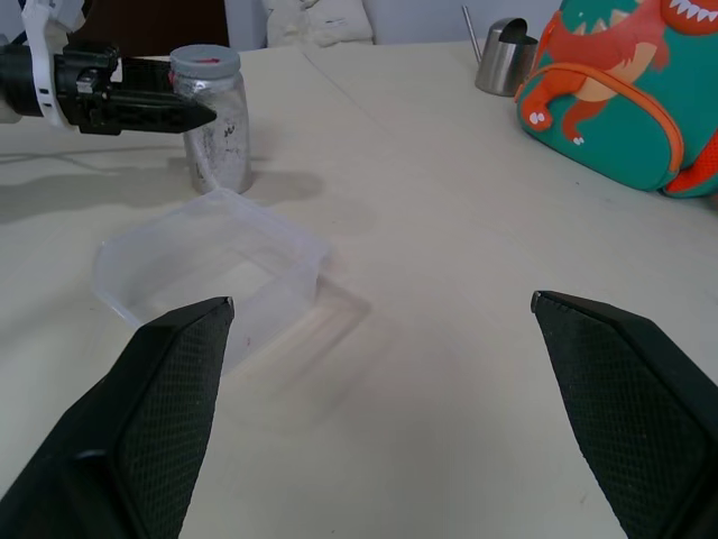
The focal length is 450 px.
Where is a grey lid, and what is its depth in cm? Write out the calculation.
Location: (208, 62)
Opposite edges: (171, 62), (240, 62)
Apparent span = 240 − 171 = 69 px
Actual span ≈ 4.9 cm
Distance from the camera = focal length × actual span / apparent span = 450 × 4.9 / 69 = 32.0 cm
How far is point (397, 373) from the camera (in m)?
0.258
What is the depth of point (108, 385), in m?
0.065
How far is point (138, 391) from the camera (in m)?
0.063
